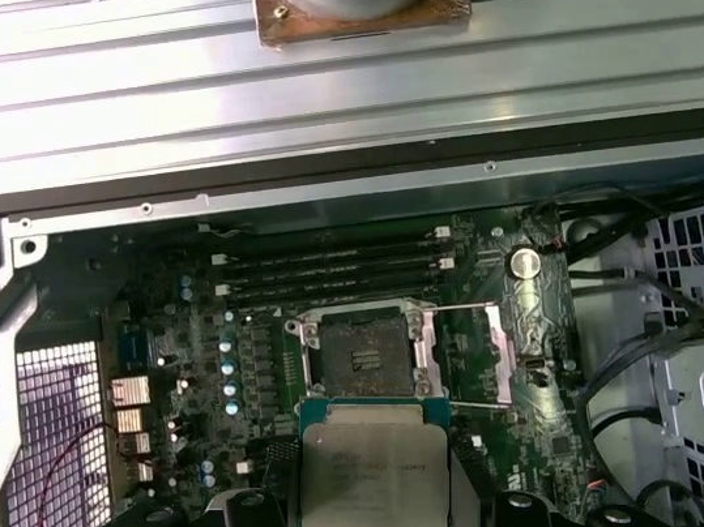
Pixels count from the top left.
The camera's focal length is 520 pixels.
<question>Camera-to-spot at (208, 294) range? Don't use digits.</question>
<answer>thirty-five centimetres</answer>
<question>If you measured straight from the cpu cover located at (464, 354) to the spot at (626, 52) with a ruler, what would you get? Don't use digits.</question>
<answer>twenty-five centimetres</answer>
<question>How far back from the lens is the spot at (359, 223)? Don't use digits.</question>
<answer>thirty-five centimetres</answer>
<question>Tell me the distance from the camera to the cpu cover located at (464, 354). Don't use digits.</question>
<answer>thirty-five centimetres</answer>
